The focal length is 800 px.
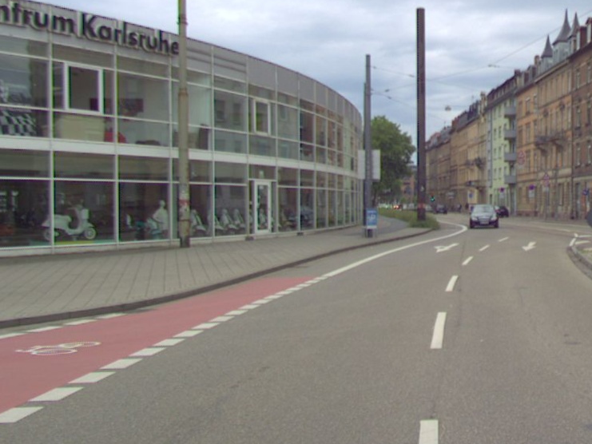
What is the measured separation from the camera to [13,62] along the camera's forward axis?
27213 millimetres

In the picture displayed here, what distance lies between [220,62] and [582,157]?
150 ft

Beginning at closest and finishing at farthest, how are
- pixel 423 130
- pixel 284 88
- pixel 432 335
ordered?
1. pixel 432 335
2. pixel 284 88
3. pixel 423 130

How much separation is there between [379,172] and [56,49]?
14.3m

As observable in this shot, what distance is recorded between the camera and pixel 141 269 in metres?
20.4

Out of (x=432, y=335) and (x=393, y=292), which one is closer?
(x=432, y=335)

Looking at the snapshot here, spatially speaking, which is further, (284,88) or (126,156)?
(284,88)

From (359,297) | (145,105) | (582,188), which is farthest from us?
(582,188)

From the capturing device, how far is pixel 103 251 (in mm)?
26745

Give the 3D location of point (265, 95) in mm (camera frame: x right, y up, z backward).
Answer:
(-1197, 5357, -35520)

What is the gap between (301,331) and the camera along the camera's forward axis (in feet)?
33.4

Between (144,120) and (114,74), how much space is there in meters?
1.70

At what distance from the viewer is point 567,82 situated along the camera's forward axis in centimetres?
7218

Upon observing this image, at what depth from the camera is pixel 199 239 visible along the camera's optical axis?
98.4 ft

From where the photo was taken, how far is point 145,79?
1167 inches

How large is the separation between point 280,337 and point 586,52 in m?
63.2

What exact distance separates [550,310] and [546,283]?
163 inches

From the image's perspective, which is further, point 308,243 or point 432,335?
point 308,243

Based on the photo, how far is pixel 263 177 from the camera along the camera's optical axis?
1318 inches

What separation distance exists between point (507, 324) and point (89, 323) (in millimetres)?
6067

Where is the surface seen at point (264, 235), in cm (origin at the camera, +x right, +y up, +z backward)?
(-115, -53, -3348)

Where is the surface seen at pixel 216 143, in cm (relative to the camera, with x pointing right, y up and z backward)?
(-282, 284, -3087)

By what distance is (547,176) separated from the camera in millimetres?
70387
